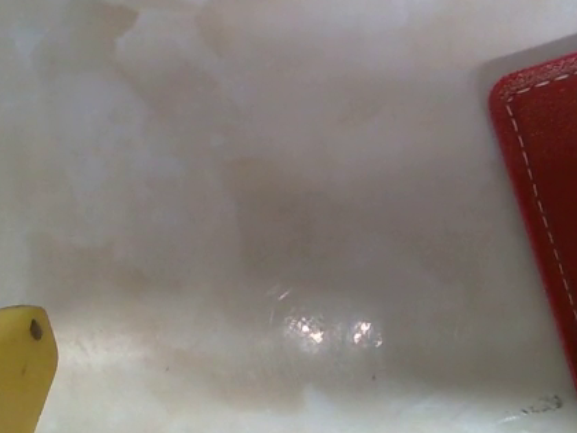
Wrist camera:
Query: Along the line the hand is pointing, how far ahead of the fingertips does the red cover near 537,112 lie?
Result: The red cover near 537,112: 0.016 m.
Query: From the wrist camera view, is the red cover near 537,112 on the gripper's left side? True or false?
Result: false
